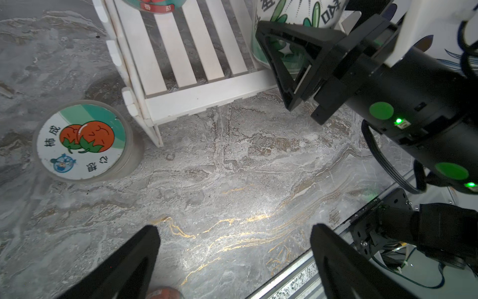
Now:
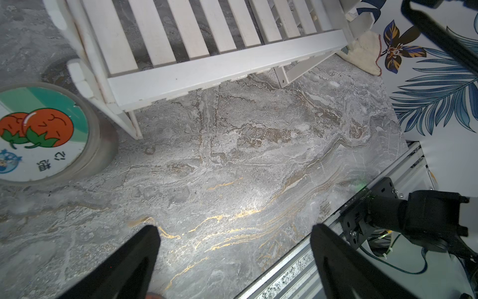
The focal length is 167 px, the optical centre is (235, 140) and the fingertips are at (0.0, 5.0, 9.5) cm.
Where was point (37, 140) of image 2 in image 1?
[87, 146]
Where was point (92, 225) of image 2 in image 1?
[121, 221]
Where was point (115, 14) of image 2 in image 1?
[150, 46]
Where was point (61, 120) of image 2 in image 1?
[105, 130]
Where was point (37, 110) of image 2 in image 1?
[88, 122]
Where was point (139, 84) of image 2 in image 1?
[168, 103]
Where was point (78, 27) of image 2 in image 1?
[125, 61]
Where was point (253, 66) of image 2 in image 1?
[261, 86]
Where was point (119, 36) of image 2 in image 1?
[153, 64]
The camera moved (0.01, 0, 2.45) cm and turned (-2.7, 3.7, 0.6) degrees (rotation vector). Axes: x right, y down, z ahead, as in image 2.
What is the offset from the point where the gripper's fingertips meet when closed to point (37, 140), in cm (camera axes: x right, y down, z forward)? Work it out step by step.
In image 1: (87, 146)
Lens distortion: small
Without the rotation = (87, 146) rotated by (2.7, -3.7, -0.6) degrees = (67, 140)
Disparity in x = 67 - 37 = 30 px
Pixels from centre = 67 - 235 = -168 px
Depth = (focal length * move right - pixels from centre * move ahead) / disparity = (167 * 0.01 - (-168) * 2.45) / 30 = (1.67 - (-411.6)) / 30 = 413.27 / 30 = 13.8 cm
Right of the camera = (x - centre x) * depth / focal length = (37 - 235) * 13.8 / 167 = -16.4 cm
Down from the camera = (y - centre y) * depth / focal length = (140 - 140) * 13.8 / 167 = 0.0 cm
Offset = (right, down, depth) - fingertips = (-16.4, 0.0, 13.8) - (0.0, 5.0, 9.5) = (-16.4, -5.0, 4.3) cm
Between the fingers? no
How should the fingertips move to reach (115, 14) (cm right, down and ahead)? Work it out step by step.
In image 1: (150, 46)
Lens distortion: small
Without the rotation = (150, 46) rotated by (2.7, -3.7, -0.6) degrees = (132, 33)
Disparity in y = 33 - 14 = 19 px
Pixels from centre = 33 - 140 = -107 px
Depth = (focal length * move down - pixels from centre * move ahead) / disparity = (167 * 0 - (-107) * 2.45) / 19 = (0 - (-262.15)) / 19 = 262.15 / 19 = 13.8 cm
Right of the camera: about -10.0 cm
Down from the camera: about -9.7 cm
Offset = (right, down, depth) - fingertips = (-10.0, -9.7, 13.8) - (0.0, 5.0, 9.5) = (-10.0, -14.7, 4.3) cm
Between the fingers? no
